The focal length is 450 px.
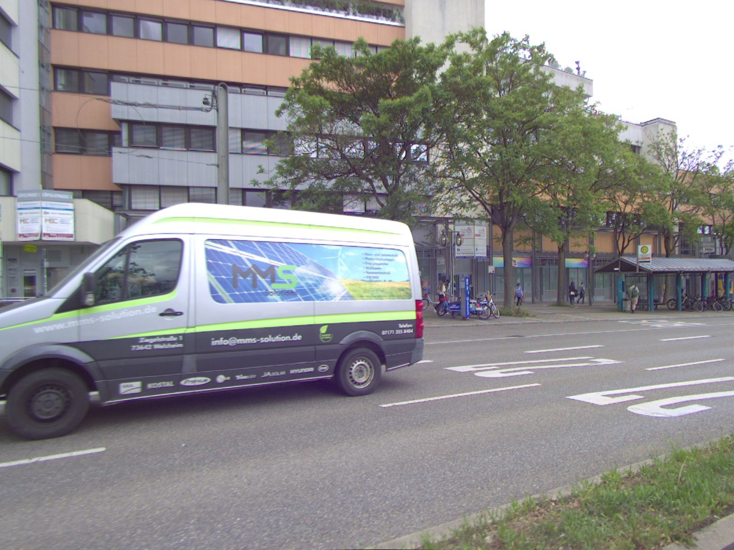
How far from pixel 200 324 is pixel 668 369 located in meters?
8.18

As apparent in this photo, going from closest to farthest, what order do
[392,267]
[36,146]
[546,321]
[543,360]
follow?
[392,267], [543,360], [546,321], [36,146]

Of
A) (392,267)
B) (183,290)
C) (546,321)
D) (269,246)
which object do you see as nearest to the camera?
(183,290)

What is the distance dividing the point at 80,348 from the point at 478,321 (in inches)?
604

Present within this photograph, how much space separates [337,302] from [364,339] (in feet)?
2.29

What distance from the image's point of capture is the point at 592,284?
4094 centimetres

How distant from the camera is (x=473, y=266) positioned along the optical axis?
33489 millimetres

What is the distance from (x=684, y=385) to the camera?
6.66 meters

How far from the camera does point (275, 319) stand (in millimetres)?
5948

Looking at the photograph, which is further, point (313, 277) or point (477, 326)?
point (477, 326)

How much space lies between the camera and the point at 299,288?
20.2 feet

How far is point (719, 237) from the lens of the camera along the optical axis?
4247cm

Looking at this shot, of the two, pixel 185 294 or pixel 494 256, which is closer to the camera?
pixel 185 294

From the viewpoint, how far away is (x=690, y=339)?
1295 cm

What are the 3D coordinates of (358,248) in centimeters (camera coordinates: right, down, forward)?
(-12, -37, 669)

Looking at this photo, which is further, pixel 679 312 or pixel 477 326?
pixel 679 312

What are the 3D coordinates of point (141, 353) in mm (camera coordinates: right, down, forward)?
(-2574, 860, 5271)

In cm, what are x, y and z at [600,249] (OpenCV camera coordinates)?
(2162, -225, 4094)

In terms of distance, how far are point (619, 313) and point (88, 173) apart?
33105 mm

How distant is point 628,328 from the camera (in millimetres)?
16709

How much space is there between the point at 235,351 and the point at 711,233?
171ft

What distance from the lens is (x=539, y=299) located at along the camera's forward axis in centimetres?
3279

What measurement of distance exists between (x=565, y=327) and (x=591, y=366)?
963cm
